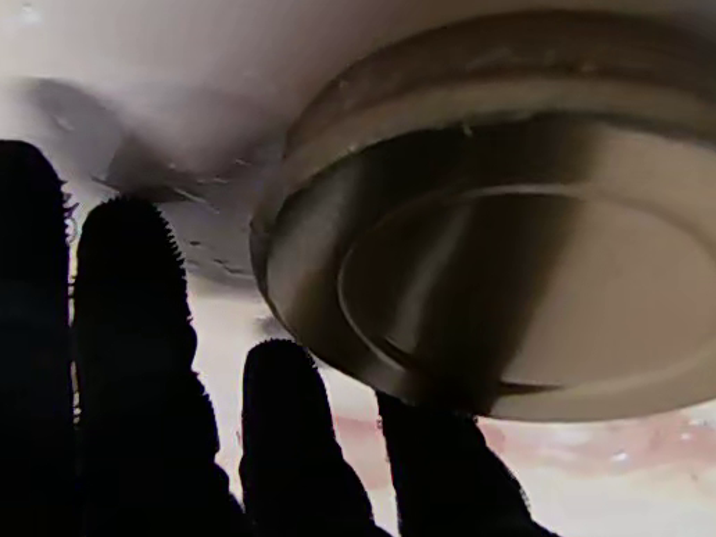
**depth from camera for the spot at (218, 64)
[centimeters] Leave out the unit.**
11.4

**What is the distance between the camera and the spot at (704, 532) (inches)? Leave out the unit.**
9.2

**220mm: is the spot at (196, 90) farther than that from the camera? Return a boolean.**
False

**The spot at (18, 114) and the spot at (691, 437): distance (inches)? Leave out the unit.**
6.7

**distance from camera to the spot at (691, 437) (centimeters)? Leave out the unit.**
19.5

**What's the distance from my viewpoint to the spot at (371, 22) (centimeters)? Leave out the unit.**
10.3

